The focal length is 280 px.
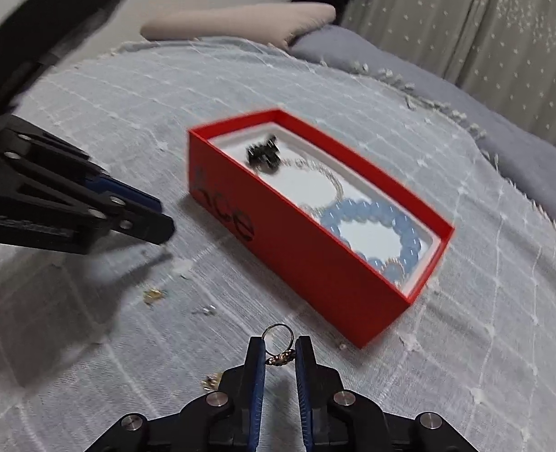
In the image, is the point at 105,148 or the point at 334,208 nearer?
the point at 334,208

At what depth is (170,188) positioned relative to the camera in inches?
8.88

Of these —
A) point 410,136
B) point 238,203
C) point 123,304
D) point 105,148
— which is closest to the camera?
point 123,304

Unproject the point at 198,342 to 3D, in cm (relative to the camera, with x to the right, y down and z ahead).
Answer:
(-4.4, 6.2, 13.9)

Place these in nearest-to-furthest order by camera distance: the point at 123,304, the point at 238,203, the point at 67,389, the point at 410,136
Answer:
1. the point at 67,389
2. the point at 123,304
3. the point at 238,203
4. the point at 410,136

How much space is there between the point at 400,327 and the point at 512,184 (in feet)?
1.856

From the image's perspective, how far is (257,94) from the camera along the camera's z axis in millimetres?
425

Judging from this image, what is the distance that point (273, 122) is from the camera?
0.243 metres

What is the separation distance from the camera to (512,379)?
0.145 meters

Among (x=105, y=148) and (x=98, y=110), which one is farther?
(x=98, y=110)

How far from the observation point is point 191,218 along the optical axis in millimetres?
206

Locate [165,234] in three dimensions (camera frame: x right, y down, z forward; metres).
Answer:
(-0.068, 0.004, 0.162)

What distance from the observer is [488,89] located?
1.437m

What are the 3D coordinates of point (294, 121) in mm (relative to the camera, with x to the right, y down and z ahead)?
(14, -90, 232)

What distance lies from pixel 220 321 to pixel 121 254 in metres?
0.085

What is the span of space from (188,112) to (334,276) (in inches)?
11.84

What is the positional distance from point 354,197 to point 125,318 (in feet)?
0.555

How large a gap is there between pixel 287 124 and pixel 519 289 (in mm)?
303

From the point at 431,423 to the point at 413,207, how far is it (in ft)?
0.524

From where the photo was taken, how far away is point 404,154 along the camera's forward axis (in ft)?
1.233

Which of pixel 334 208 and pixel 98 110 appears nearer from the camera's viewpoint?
pixel 334 208

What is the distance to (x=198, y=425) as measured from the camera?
5.8 cm

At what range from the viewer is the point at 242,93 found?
0.419 m
